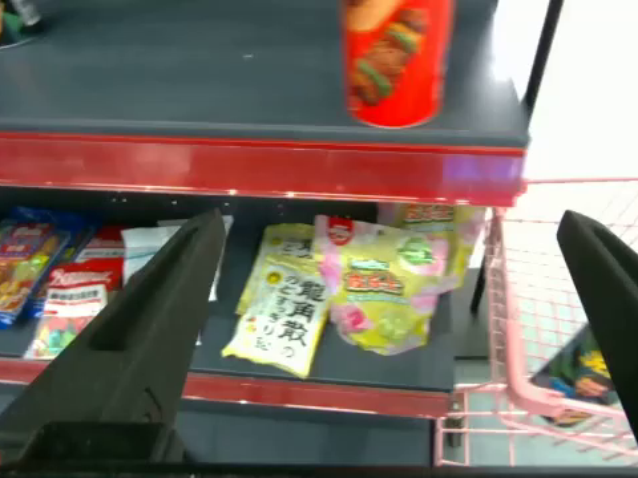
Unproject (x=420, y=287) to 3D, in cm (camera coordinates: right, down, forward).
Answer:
(12.3, 6.0, 52.6)

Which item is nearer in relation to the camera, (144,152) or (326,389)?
(144,152)

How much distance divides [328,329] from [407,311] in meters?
0.143

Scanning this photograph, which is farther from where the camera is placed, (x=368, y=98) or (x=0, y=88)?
(x=0, y=88)

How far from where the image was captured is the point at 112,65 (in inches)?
15.53

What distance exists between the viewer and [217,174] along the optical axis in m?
0.313

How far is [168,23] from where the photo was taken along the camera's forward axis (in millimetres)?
460

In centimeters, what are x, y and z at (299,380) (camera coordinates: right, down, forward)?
(-2.7, 19.9, 61.5)

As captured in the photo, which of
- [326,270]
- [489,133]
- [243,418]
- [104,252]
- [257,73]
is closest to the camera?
[489,133]

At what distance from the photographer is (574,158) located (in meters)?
1.764

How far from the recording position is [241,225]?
2.668 feet

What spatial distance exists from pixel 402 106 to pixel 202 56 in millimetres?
210

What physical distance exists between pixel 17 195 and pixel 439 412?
2.749 feet

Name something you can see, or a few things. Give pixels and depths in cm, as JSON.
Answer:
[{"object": "glossy red shelf edge strip", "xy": [464, 173], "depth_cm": 28.3}]

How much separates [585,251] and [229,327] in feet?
2.052

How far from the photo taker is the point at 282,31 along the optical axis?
42.4cm

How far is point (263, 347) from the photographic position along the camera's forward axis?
0.630 meters

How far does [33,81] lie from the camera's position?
0.381 m
